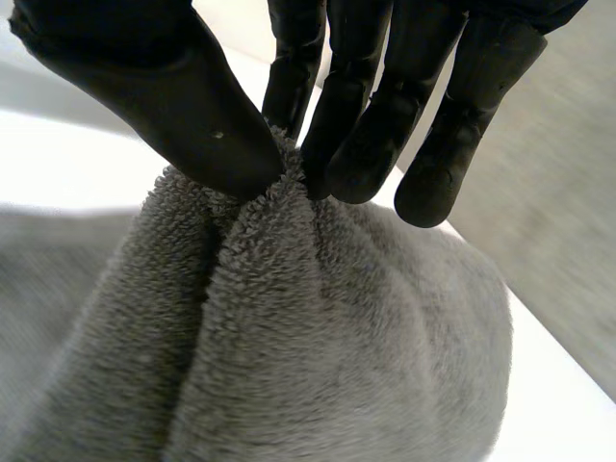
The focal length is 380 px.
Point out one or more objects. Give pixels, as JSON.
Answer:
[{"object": "towel", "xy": [290, 318]}]

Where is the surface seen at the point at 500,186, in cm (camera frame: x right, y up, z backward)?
(34.1, 7.2, -65.6)

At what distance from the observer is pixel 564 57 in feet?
1.949

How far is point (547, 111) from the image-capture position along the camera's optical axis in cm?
60.9

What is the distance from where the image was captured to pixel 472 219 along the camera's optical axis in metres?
0.691

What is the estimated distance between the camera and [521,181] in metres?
0.633

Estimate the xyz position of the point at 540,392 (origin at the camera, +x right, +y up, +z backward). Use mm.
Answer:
(283, -197, -450)

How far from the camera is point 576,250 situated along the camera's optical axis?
57.5 cm

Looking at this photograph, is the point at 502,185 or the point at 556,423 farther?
the point at 502,185

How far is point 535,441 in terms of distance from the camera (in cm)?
38.0

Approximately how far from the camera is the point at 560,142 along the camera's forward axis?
594 millimetres

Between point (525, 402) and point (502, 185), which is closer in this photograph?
point (525, 402)

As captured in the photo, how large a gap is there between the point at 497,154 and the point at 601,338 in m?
0.326

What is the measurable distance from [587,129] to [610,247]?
0.181 m

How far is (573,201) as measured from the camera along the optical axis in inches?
22.83

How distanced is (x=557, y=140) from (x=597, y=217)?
0.134m

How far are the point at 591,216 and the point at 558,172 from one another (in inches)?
3.21

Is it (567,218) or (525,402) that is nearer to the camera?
(525,402)
